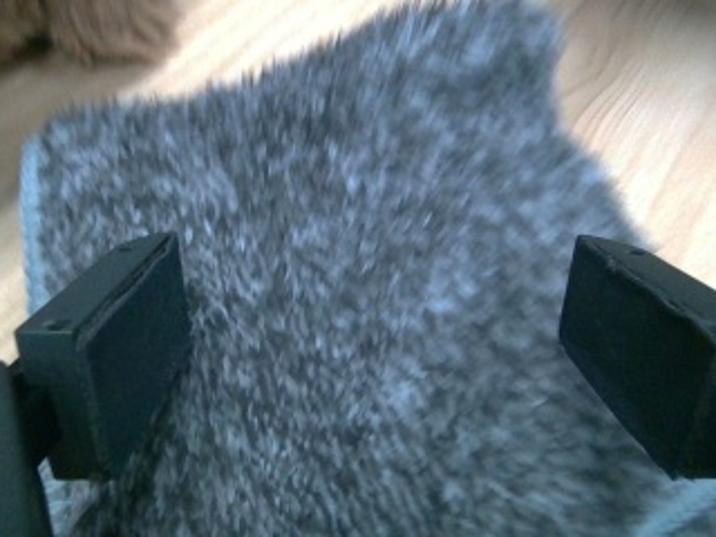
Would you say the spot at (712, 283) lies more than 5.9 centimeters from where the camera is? yes
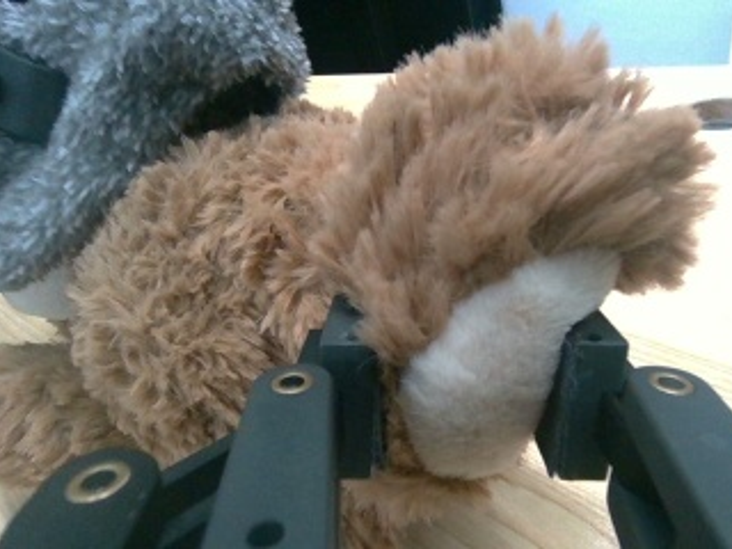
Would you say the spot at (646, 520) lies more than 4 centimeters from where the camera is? yes
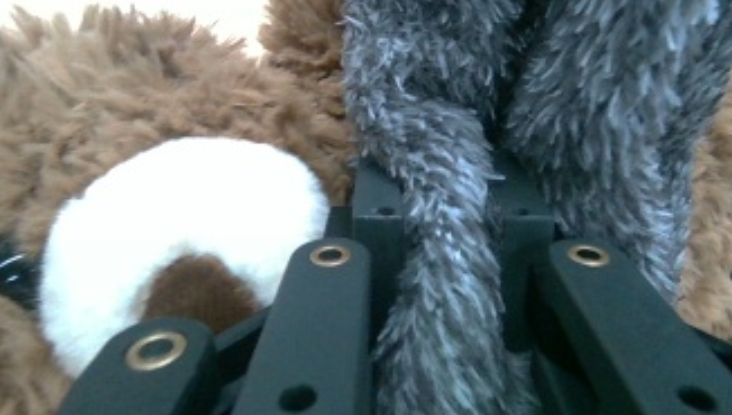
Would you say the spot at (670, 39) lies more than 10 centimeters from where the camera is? no
